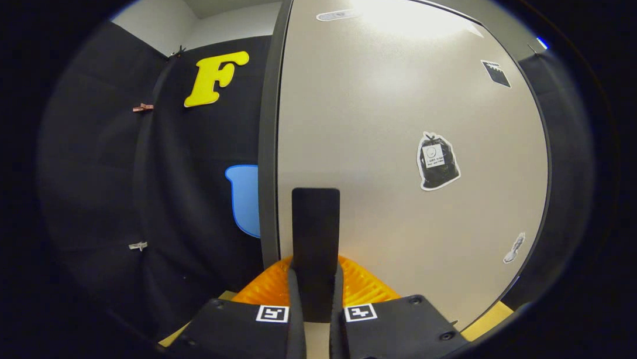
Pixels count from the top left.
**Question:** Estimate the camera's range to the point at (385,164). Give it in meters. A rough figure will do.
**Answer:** ~0.15 m

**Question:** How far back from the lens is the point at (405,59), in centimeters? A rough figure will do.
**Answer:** ~15 cm

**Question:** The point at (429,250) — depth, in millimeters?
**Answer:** ~154 mm

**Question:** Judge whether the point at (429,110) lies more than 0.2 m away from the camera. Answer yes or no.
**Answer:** No

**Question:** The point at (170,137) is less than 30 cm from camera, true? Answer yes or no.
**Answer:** No

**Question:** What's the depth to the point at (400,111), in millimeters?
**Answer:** ~149 mm

